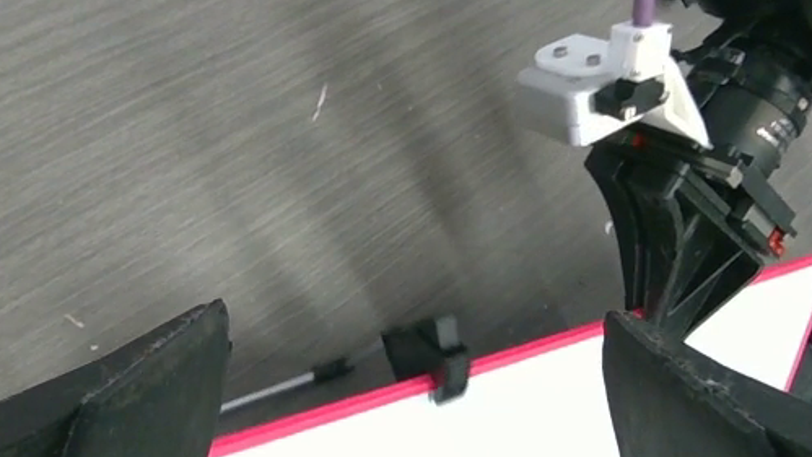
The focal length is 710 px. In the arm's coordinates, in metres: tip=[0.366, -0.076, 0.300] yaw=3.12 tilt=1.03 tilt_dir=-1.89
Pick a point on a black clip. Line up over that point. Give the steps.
Black clip: pixel (427, 360)
Going straight down, the gripper lands at: (206, 304)
Gap right in the image ≈ 0.079 m
Gap up in the image ≈ -0.024 m
Image right, in the arm's axes = (cos(yaw), sin(yaw)) = (cos(3.12), sin(3.12)) = (-1.000, 0.022)
Image up, in the arm's axes = (-sin(yaw), cos(yaw)) = (-0.022, -1.000)
Move = gap right * image right + gap up * image up = 0.079 * (-1.000, 0.022) + (-0.024) * (-0.022, -1.000) = (-0.078, 0.026) m
Goal = tip + move = (0.366, -0.076) + (-0.078, 0.026) = (0.288, -0.050) m
Length of the move = sqrt((-0.078)^2 + 0.026^2) = 0.082 m
Lined up before the move (within 0.02 m)? 0.082 >= 0.02, so no
